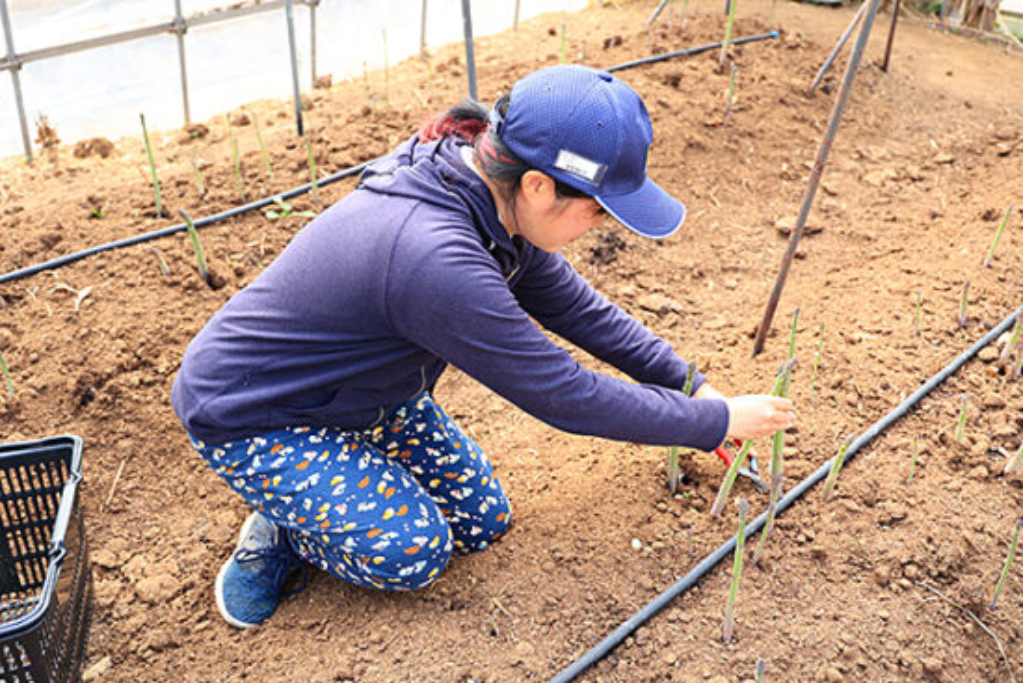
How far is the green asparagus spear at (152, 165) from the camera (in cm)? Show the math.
Opposite edges: (142, 113), (161, 217)
Actual span: about 37.6 cm
Span in pixels = sqrt((161 - 142)^2 + (217 - 113)^2) = 106 px
Focal length: about 890 px
Distance from the camera = focal length * actual span / span in pixels = 890 * 37.6 / 106 = 315.7 cm
